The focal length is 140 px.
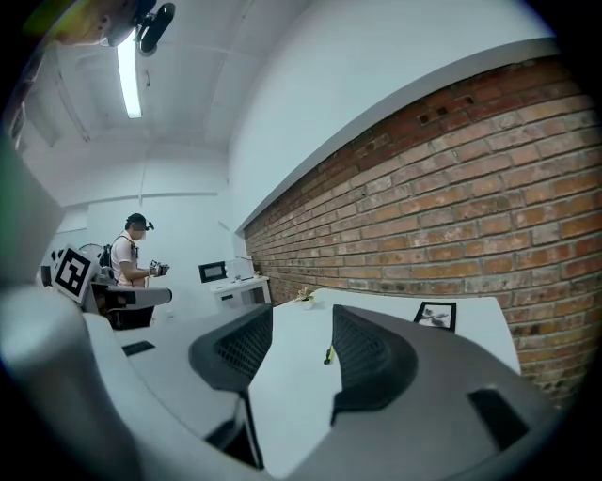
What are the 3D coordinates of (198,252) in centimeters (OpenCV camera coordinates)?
(-152.6, 20.0, 181.2)

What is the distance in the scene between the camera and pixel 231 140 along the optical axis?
6.357ft

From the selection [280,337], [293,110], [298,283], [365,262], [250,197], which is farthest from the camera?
[250,197]

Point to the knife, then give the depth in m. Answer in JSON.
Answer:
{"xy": [328, 354], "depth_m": 0.272}

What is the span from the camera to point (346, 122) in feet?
1.394

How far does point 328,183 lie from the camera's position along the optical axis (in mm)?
712

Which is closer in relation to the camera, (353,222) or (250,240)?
(353,222)

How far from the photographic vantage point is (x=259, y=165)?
108.2cm

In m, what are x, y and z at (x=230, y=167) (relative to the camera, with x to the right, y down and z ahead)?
(-1.149, -1.139, 1.993)

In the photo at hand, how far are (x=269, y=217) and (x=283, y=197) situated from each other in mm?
318

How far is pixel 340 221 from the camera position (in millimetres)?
680

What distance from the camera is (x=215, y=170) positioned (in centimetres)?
208.9

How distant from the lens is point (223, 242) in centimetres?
202.2

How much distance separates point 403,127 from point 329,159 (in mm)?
383

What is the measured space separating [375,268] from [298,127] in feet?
2.588

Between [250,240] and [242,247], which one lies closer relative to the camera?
[250,240]

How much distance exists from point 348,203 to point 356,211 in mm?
61

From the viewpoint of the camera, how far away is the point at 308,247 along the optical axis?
35.18 inches

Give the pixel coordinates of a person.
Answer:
(132, 258)
